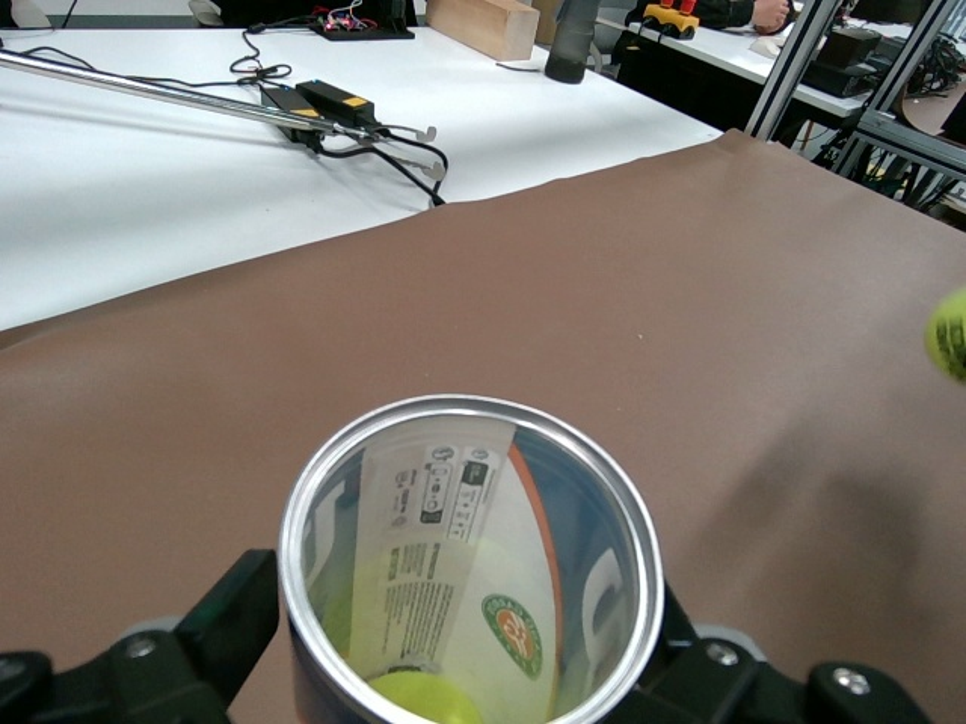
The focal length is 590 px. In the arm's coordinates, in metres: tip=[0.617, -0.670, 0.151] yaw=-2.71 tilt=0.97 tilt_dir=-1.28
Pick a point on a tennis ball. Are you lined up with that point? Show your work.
Tennis ball: at (420, 693)
Going straight down, the gripper lands at: (422, 690)
Error right in the picture ≈ 0.000 m
Error up in the picture ≈ 0.000 m
Picture right, in the arm's axes = (cos(yaw), sin(yaw)) = (cos(-2.71), sin(-2.71)) = (-0.908, -0.418)
Picture up, in the arm's axes = (-sin(yaw), cos(yaw)) = (0.418, -0.908)
Move = error right × picture right + error up × picture up = 0.000 × (-0.908, -0.418) + 0.000 × (0.418, -0.908) = (0.000, 0.000) m
Goal = tip + move = (0.617, -0.670) + (0.000, 0.000) = (0.617, -0.670) m
Distance to move = √(0.000² + 0.000²) = 0.000 m
Lined up (within 0.02 m)? 0.000 < 0.02, so yes
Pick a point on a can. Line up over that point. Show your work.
Can: at (471, 576)
Going straight down, the gripper lands at: (422, 690)
Error right in the picture ≈ 0.009 m
Error up in the picture ≈ 0.014 m
Picture right, in the arm's axes = (cos(yaw), sin(yaw)) = (cos(-2.71), sin(-2.71)) = (-0.908, -0.418)
Picture up, in the arm's axes = (-sin(yaw), cos(yaw)) = (0.418, -0.908)
Move = error right × picture right + error up × picture up = 0.009 × (-0.908, -0.418) + 0.014 × (0.418, -0.908) = (-0.002, -0.016) m
Goal = tip + move = (0.617, -0.670) + (-0.002, -0.016) = (0.615, -0.686) m
Distance to move = √((-0.002)² + (-0.016)²) = 0.016 m
Lined up before the move (within 0.02 m)? 0.016 < 0.02, so yes
